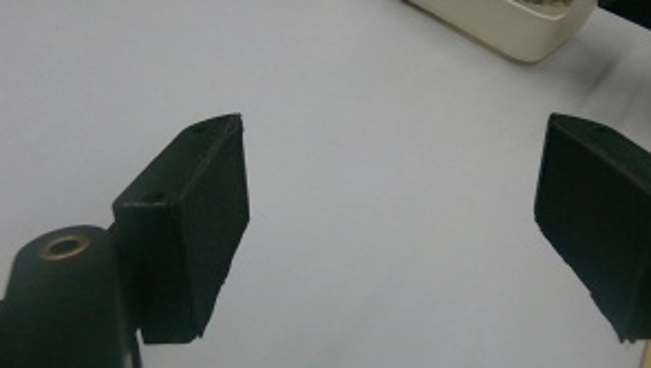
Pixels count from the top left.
(1) Which one is more distant from the lens: point 424,236 or point 195,272?
Solution: point 424,236
(2) Depth estimate for point 201,172, please.
Solution: 85 millimeters
(3) depth of the tray at 482,5
Solution: 404 millimeters
